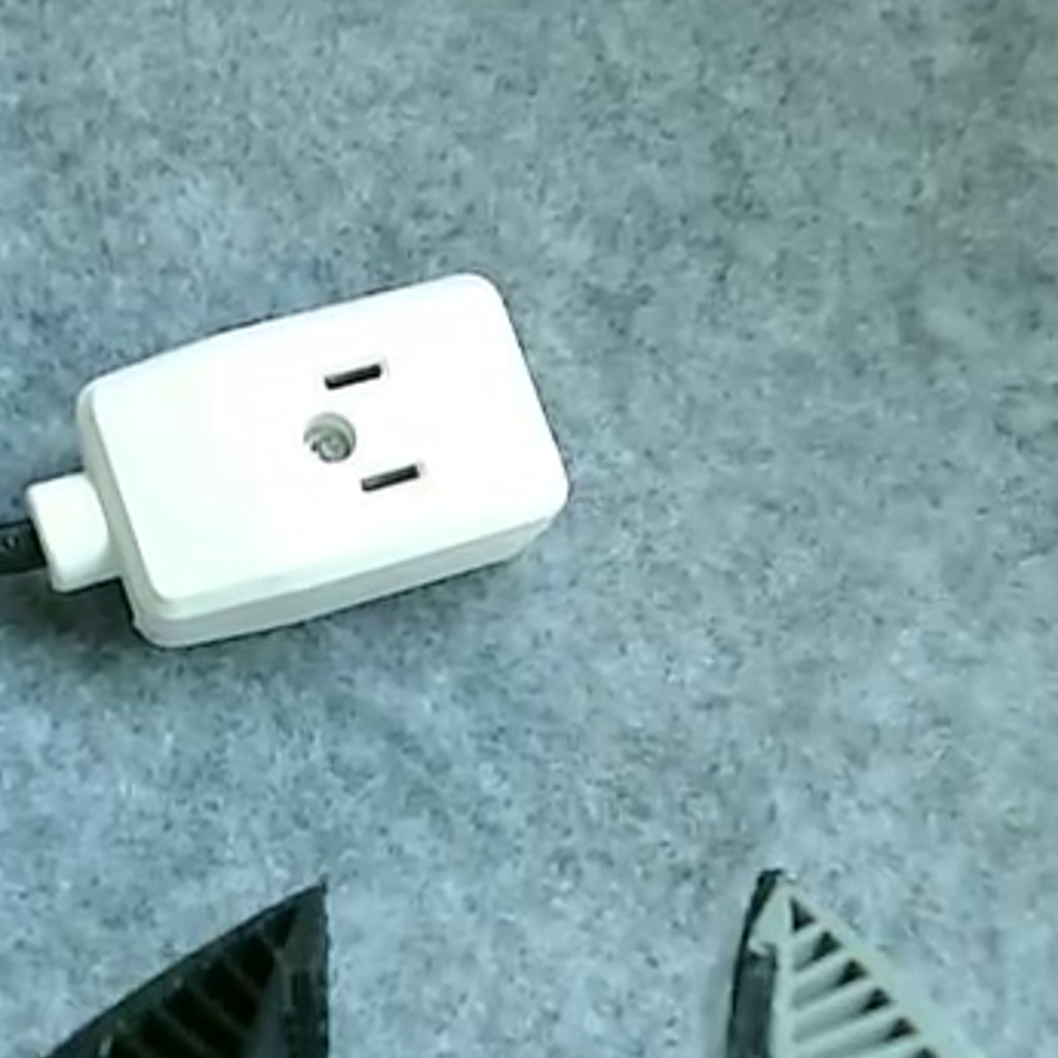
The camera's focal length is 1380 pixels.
How far does the white connector located at [335, 458] extend at its longest? Reply in plain English. The real-world length of the white connector located at [335, 458] comes to approximately 57 mm.
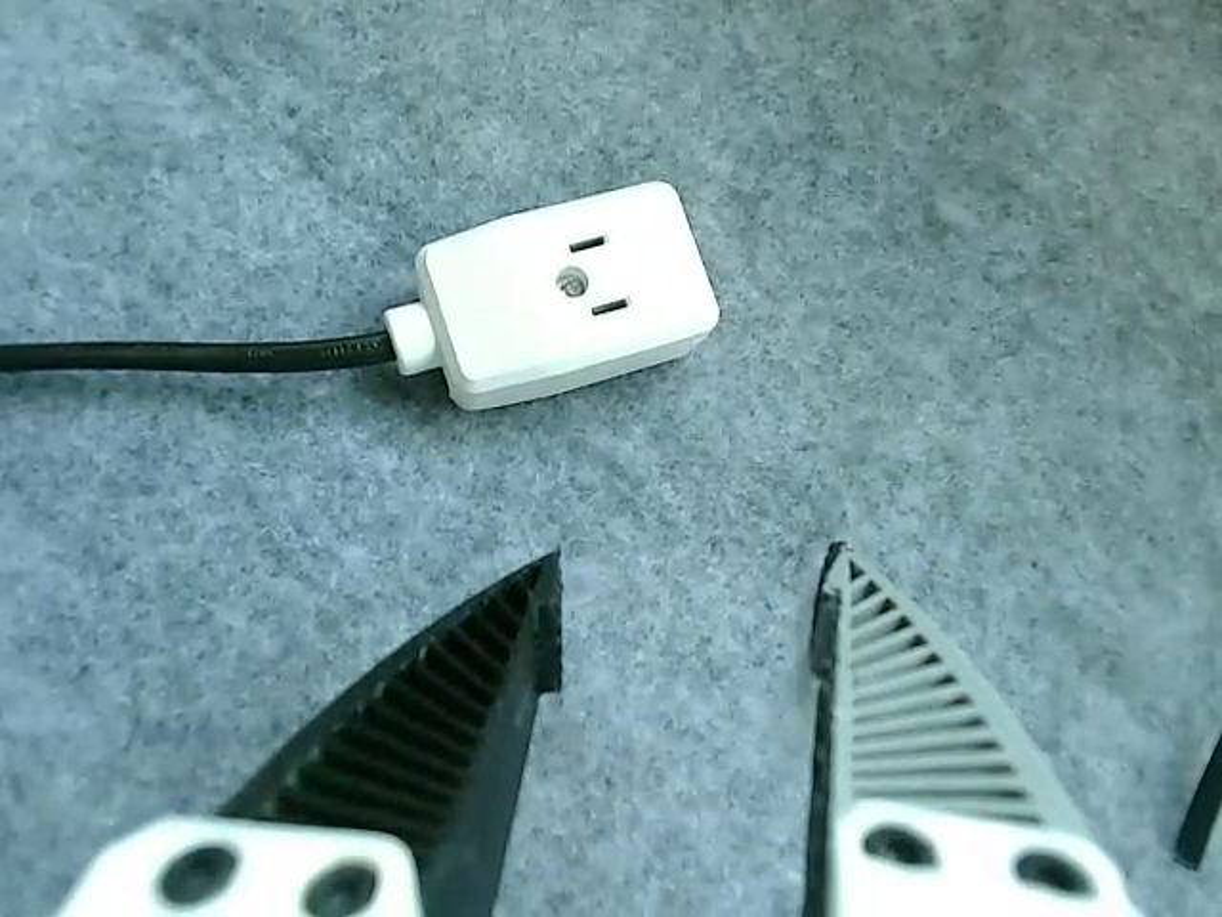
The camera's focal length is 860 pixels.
How far does the white plug located at [548, 300] extend at its longest? Reply in plain English. The real-world length of the white plug located at [548, 300] comes to approximately 57 mm.
